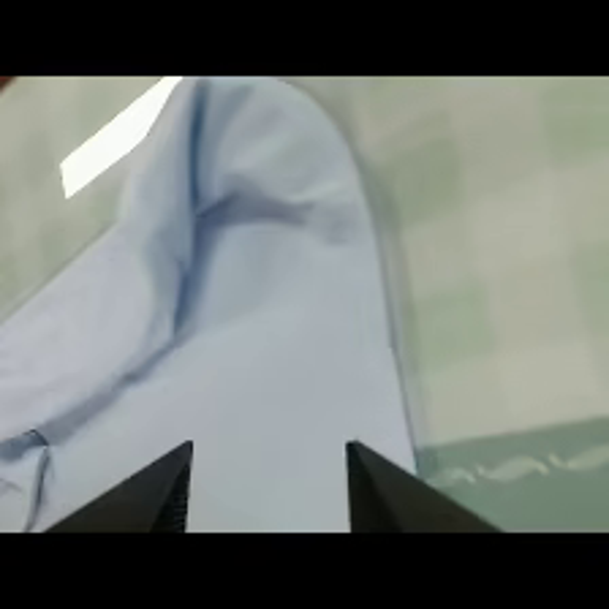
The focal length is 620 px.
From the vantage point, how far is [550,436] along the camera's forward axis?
0.947ft

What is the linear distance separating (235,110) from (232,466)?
229mm

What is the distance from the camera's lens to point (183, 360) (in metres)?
0.436

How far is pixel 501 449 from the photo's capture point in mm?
303

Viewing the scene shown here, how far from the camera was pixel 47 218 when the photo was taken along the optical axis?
1.682 feet

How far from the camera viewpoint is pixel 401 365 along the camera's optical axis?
0.333 meters

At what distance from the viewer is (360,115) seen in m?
0.336

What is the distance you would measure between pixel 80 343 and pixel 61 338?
2.5 cm

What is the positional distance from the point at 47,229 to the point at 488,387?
37.4 cm

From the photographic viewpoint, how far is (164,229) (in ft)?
1.398

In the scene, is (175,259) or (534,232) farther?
(175,259)

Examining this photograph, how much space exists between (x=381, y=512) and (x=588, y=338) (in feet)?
0.558

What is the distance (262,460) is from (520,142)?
0.772 ft

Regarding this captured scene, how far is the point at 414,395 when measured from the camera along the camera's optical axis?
1.079 feet

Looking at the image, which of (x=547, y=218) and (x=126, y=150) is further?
(x=126, y=150)

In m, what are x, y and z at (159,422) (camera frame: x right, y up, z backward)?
(-0.077, -0.062, -0.457)

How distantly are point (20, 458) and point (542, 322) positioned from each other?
0.456 meters

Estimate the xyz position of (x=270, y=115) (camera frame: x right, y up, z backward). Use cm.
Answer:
(0.4, 13.3, -37.1)

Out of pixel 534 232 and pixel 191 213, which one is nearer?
pixel 534 232

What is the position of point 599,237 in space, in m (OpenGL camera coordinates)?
(0.144, 0.043, -0.269)

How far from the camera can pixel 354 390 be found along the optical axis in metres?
0.352
